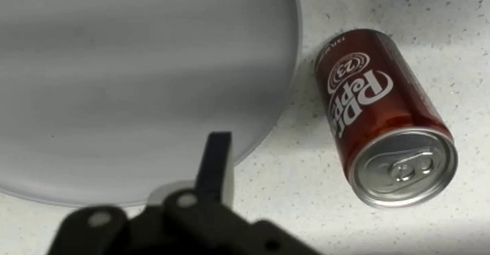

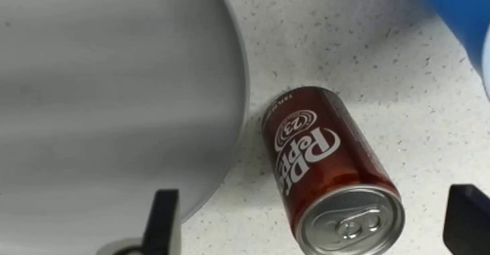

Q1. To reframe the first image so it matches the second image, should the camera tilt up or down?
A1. up

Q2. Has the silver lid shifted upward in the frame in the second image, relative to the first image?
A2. no

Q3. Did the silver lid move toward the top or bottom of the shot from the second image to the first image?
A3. top

